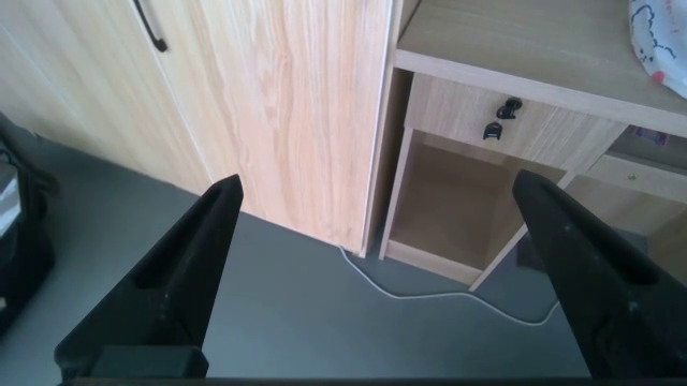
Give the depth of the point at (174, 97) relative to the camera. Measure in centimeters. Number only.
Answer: 70.7
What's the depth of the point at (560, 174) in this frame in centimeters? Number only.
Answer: 59.0
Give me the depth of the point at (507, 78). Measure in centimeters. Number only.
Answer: 44.9
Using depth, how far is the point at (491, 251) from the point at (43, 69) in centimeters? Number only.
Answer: 113.6
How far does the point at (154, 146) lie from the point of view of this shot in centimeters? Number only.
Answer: 89.5
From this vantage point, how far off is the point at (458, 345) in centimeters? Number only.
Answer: 90.8
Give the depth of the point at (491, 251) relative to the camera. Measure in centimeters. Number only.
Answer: 87.7
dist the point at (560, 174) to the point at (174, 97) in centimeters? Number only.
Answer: 73.3
